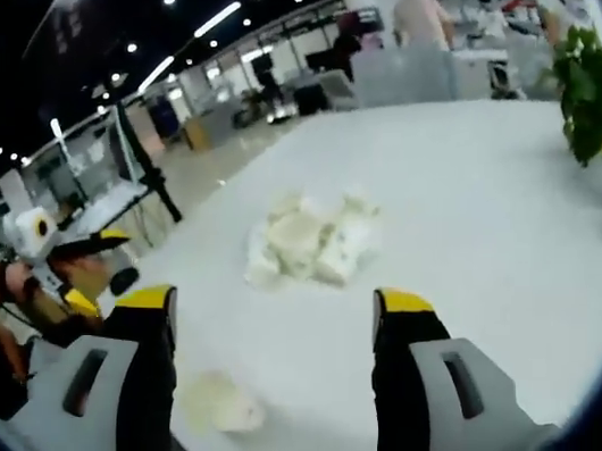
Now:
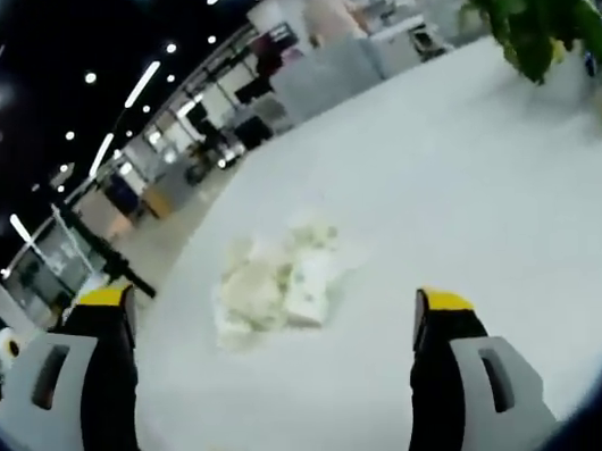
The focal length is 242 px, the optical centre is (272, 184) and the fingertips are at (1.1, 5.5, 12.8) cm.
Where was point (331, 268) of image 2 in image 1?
[367, 240]
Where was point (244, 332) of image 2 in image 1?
[274, 271]
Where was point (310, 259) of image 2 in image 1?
[353, 226]
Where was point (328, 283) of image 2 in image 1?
[362, 251]
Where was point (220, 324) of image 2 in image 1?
[254, 257]
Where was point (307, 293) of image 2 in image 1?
[344, 253]
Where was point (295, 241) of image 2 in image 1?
[345, 206]
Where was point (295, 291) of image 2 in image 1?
[335, 248]
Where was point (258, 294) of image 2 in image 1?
[300, 241]
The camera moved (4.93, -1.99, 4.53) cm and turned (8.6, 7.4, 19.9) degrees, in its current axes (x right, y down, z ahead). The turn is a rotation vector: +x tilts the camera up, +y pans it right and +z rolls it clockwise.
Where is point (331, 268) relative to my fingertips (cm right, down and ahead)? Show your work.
Same point in image 1: (367, 240)
Lens distortion: too large to triangulate
Depth ≈ 27.3 cm
Right of the camera ≈ 7.1 cm
Down from the camera ≈ 10.1 cm
Offset = (right, down, depth) − fingertips = (7.1, 10.1, 27.3) − (1.1, 5.5, 12.8) = (6.0, 4.6, 14.5) cm
Between the fingers? no
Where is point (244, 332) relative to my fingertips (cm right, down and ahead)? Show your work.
Same point in image 1: (274, 271)
Lens distortion: too large to triangulate
Depth ≈ 28.3 cm
Right of the camera ≈ -3.8 cm
Down from the camera ≈ 20.1 cm
Offset = (right, down, depth) − fingertips = (-3.8, 20.1, 28.3) − (1.1, 5.5, 12.8) = (-4.9, 14.6, 15.5) cm
Between the fingers? no
